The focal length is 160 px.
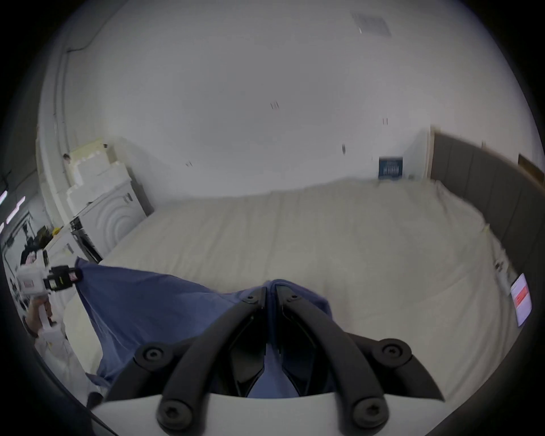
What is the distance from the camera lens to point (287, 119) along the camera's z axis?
757 millimetres

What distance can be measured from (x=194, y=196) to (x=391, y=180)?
51.36 inches

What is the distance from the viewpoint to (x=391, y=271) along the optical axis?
1.072 feet

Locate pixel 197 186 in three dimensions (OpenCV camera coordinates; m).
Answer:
(-0.537, -0.226, 1.058)

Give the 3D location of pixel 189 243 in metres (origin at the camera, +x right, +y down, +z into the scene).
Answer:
(-0.347, 0.106, 0.610)

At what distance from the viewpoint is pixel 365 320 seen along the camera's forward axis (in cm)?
25.7

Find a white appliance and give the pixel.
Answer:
[109,217]

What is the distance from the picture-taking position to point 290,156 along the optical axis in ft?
2.844

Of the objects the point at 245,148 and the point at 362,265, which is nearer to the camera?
the point at 362,265

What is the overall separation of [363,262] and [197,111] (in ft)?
3.626

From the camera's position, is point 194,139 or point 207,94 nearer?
point 207,94

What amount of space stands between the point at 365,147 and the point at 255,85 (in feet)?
2.270

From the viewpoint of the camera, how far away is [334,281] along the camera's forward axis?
35.9 centimetres

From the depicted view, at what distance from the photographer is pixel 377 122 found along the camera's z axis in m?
0.669

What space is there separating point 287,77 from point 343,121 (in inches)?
14.78

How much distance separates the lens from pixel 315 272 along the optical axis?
395mm

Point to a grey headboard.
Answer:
(487, 183)

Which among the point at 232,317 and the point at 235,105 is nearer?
the point at 232,317

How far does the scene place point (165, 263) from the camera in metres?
0.521
